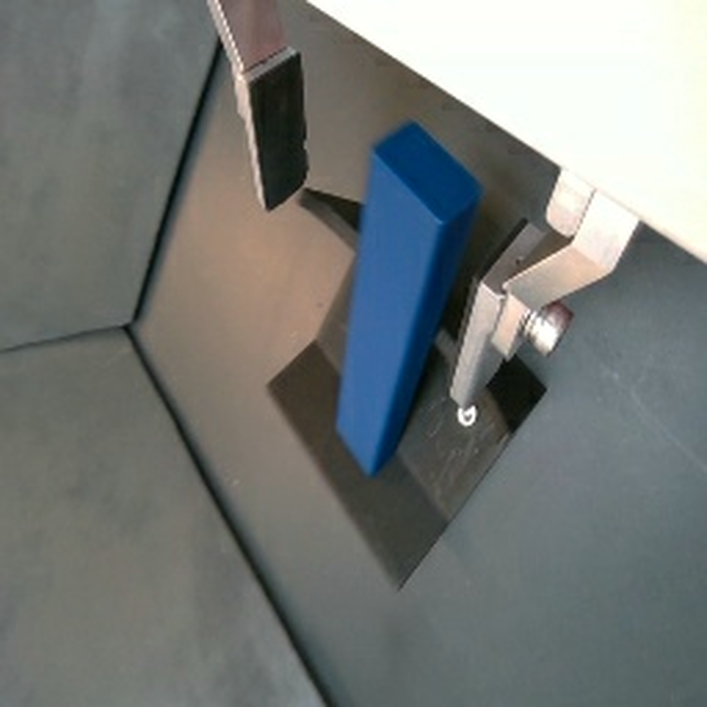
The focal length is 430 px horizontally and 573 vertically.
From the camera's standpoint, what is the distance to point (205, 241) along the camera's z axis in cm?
34.8

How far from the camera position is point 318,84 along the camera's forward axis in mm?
276

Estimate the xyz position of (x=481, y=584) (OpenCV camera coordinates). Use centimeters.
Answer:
(7.7, 9.8, 24.2)

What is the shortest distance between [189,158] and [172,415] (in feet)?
0.556

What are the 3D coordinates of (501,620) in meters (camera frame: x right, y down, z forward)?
(0.086, 0.111, 0.237)

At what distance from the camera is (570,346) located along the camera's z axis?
0.208 m

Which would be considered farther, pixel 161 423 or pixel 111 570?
pixel 161 423

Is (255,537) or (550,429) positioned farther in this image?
(255,537)

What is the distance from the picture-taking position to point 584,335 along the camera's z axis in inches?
8.04

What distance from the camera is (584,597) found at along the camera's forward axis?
0.698ft

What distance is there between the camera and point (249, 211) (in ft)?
1.043

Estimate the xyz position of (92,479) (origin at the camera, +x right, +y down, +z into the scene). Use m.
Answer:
(-0.217, 0.081, 0.367)

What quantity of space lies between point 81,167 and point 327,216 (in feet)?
0.855

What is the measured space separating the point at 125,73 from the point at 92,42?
0.025 m

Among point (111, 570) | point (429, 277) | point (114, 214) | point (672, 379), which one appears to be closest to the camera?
point (429, 277)

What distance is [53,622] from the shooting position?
328 millimetres

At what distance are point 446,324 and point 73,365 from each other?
37.4 centimetres

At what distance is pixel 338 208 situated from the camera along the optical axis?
0.675 ft

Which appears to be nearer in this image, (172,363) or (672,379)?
(672,379)

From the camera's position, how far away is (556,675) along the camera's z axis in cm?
22.3

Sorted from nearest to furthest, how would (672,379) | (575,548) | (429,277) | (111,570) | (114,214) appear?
(429,277) → (672,379) → (575,548) → (111,570) → (114,214)

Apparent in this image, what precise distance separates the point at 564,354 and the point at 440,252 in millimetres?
111

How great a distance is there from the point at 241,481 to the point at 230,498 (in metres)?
0.019
